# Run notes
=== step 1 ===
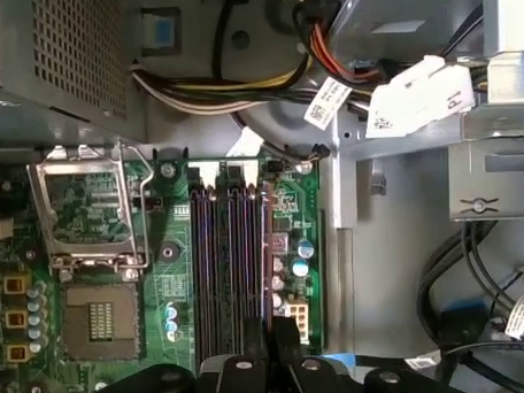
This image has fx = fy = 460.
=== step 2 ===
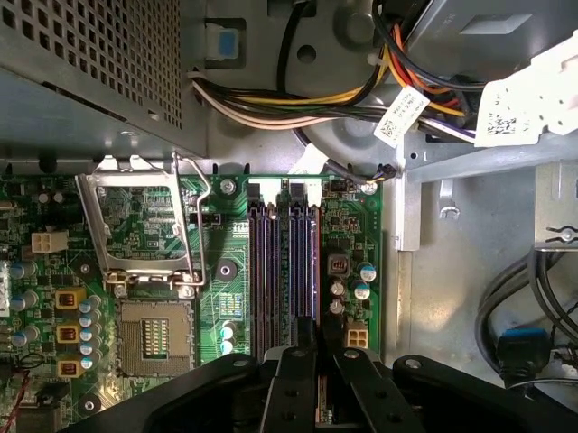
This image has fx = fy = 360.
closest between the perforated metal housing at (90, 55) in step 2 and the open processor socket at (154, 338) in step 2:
perforated metal housing
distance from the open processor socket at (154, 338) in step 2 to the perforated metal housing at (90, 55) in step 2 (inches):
6
